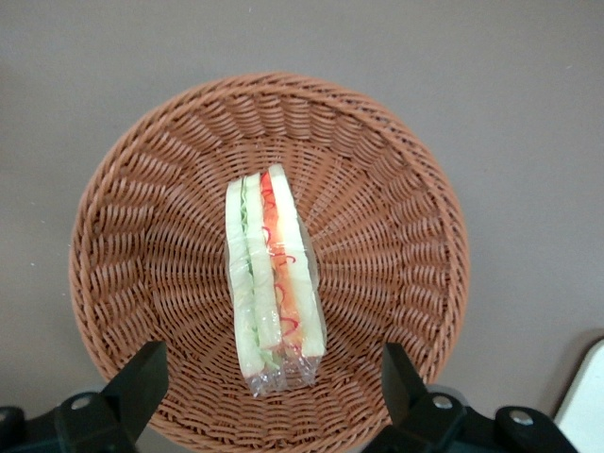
Question: So is the round reddish-brown wicker basket at (124, 209) closer to the fingertips, or the sandwich at (269, 274)? Answer in JSON.
Answer: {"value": "sandwich"}

